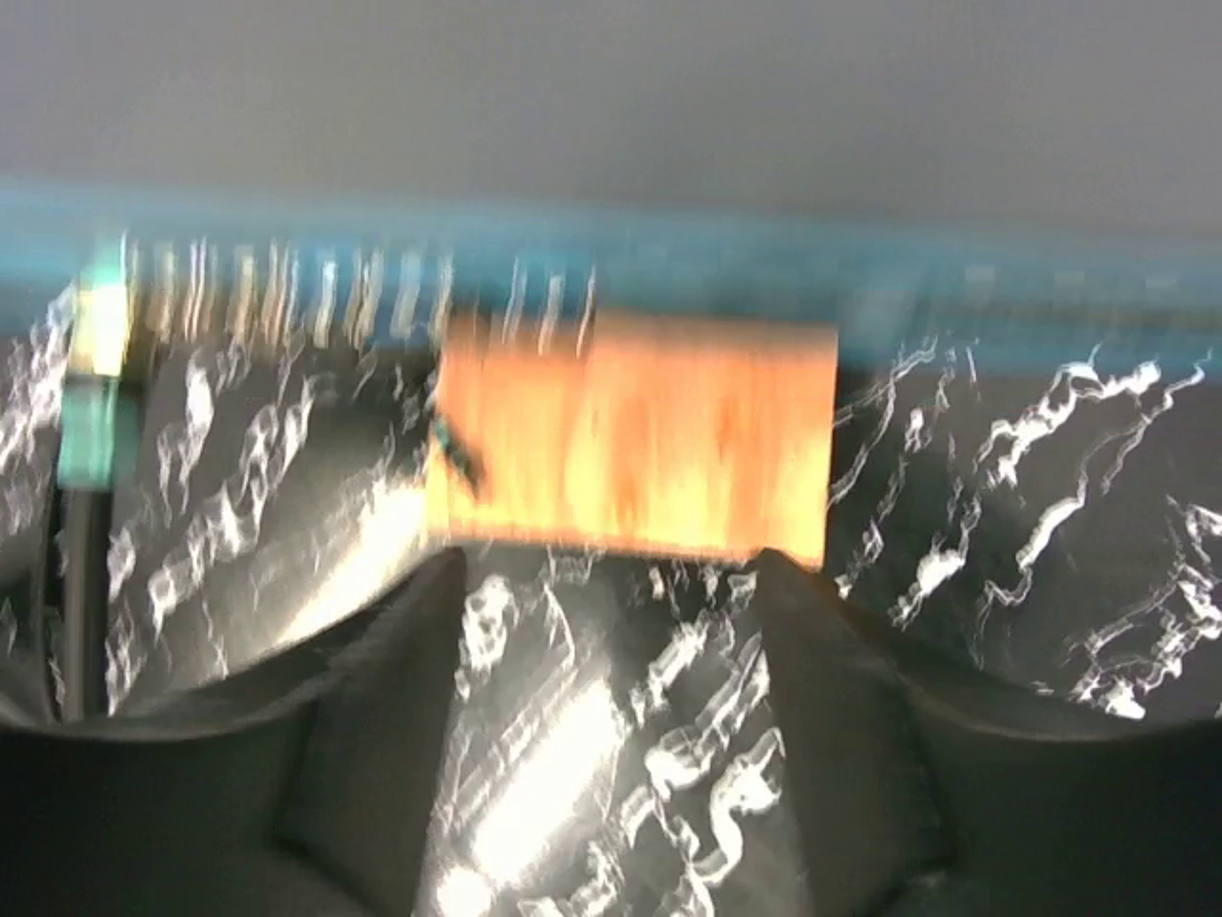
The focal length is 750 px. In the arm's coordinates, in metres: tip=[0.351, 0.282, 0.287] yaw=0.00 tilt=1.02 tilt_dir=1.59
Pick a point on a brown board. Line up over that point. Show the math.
Brown board: pixel (631, 430)
Going straight down, the gripper lands at: (632, 574)
Error right in the image ≈ 0.000 m
Error up in the image ≈ 0.079 m
Image right, in the arm's axes = (cos(yaw), sin(yaw)) = (cos(0.00), sin(0.00)) = (1.000, 0.000)
Image up, in the arm's axes = (-sin(yaw), cos(yaw)) = (0.000, 1.000)
Move = error right · image right + error up · image up = 0.000 · (1.000, 0.000) + 0.079 · (0.000, 1.000) = (0.000, 0.079) m
Target = tip + move = (0.351, 0.282) + (0.000, 0.079) = (0.351, 0.361) m
Length of the move = √(0.000² + 0.079²) = 0.079 m
Lined up already (within 0.02 m)? 0.079 ≥ 0.02, so no
